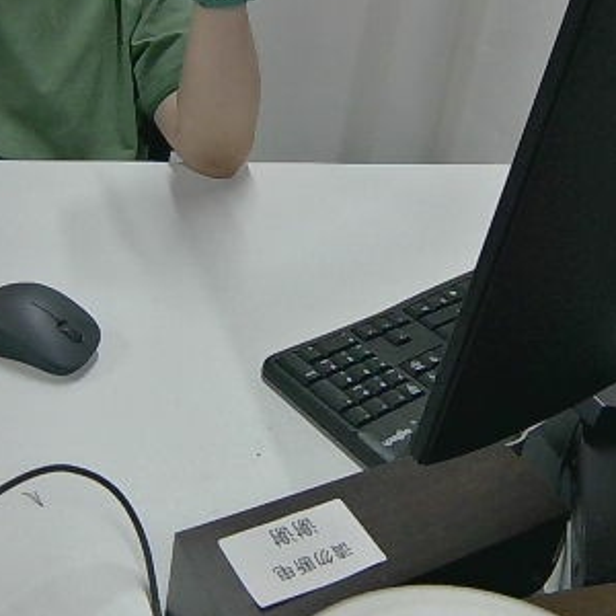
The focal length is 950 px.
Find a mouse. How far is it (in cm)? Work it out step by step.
Pixel: (21, 321)
Edge pixels: (21, 362), (44, 287)
Span in the image = √((44 − 21)² + (362 − 287)²) = 78 px
Actual span ≈ 6.2 cm
Depth = focal length × actual span ÷ span in the image = 950 × 6.2 ÷ 78 = 75.5 cm
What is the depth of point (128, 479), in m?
0.63
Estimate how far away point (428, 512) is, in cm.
55.6
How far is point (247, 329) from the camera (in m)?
0.80
